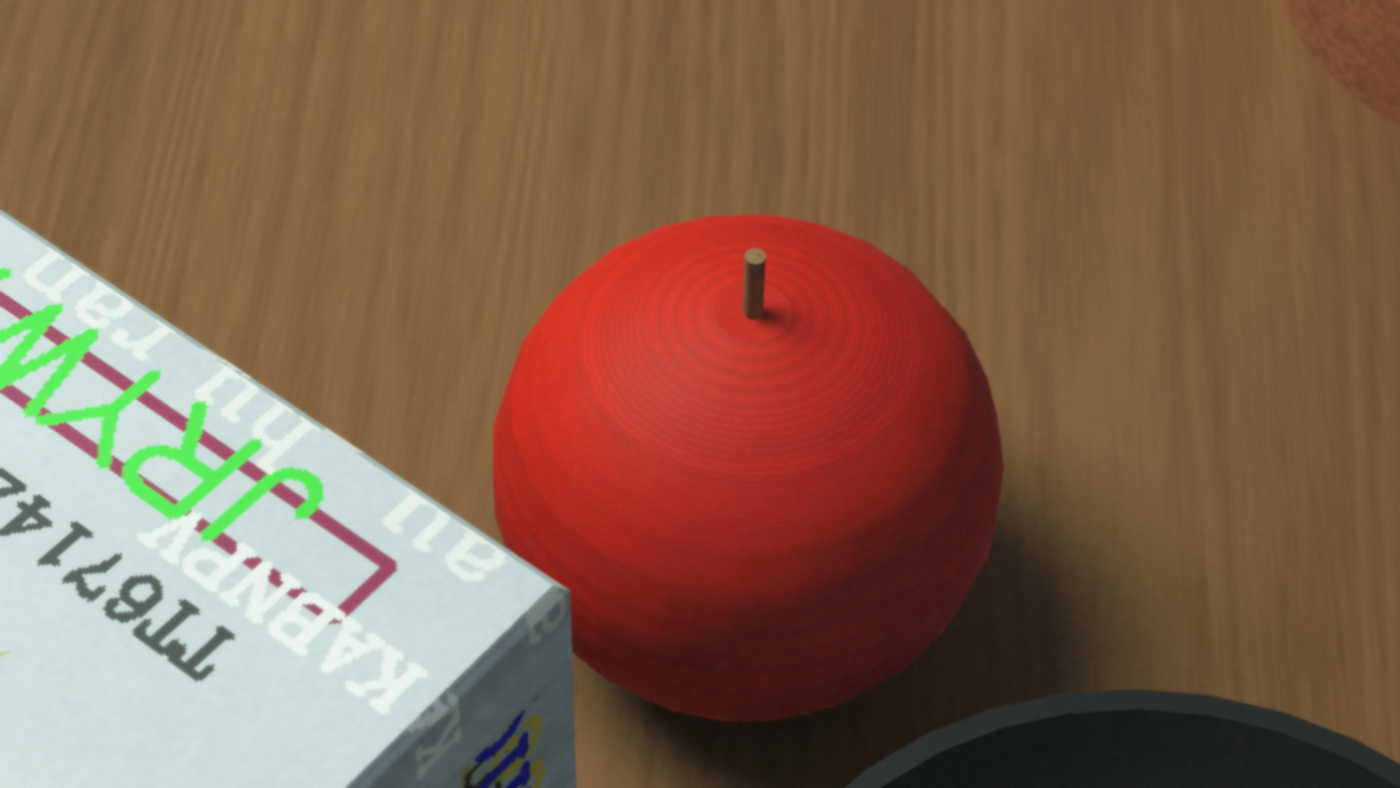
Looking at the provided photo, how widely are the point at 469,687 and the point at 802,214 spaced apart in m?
0.27

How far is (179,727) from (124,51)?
30.5 cm

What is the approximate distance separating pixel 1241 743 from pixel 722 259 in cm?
8.8

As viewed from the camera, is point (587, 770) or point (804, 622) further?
point (587, 770)

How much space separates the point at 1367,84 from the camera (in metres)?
0.48

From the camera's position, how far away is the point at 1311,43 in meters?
0.48

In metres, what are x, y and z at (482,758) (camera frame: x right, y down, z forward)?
(-0.015, 0.024, 0.203)

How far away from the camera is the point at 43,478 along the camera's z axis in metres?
0.20

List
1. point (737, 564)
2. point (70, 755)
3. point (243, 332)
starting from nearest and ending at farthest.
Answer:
point (70, 755)
point (737, 564)
point (243, 332)

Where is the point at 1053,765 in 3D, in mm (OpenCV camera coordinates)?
(44, 46, 376)

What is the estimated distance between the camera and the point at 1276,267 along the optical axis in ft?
1.50

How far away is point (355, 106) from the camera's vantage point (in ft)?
1.56

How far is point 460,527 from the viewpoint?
20.3cm

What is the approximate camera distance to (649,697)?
15.06 inches

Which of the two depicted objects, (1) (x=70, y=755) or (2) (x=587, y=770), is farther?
(2) (x=587, y=770)

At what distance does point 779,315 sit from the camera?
368 millimetres

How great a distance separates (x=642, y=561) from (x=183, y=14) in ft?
0.55

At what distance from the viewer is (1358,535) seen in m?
0.42

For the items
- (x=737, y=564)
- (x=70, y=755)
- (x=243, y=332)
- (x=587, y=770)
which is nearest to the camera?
(x=70, y=755)

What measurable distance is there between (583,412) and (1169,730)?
0.08m

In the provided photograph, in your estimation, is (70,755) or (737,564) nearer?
(70,755)

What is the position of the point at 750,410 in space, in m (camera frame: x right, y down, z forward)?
(0.006, 0.002, 0.361)

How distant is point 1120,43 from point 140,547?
1.019 feet
